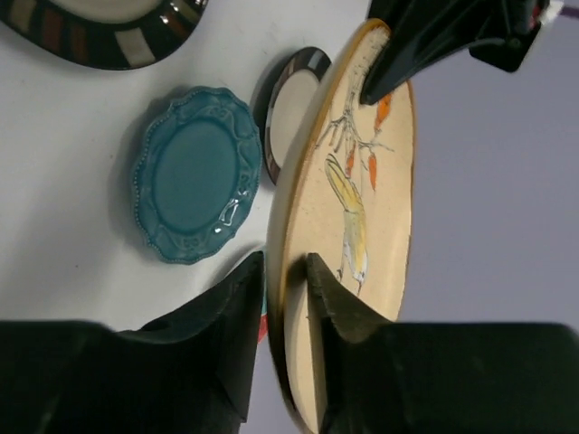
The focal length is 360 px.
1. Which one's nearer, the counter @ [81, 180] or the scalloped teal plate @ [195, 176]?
the counter
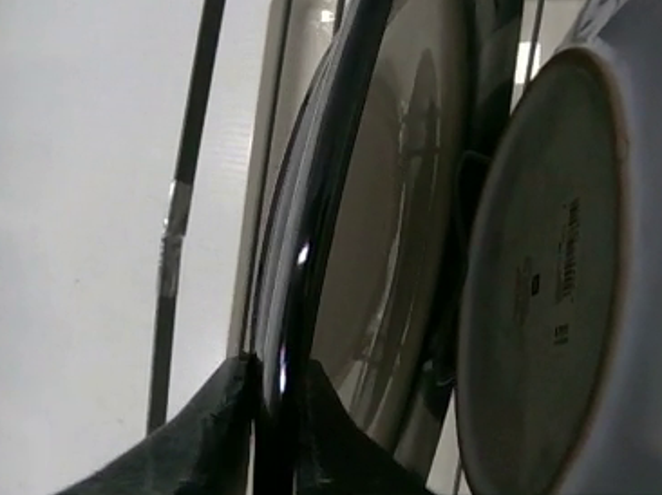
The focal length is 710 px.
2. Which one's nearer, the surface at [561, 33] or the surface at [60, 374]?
the surface at [561, 33]
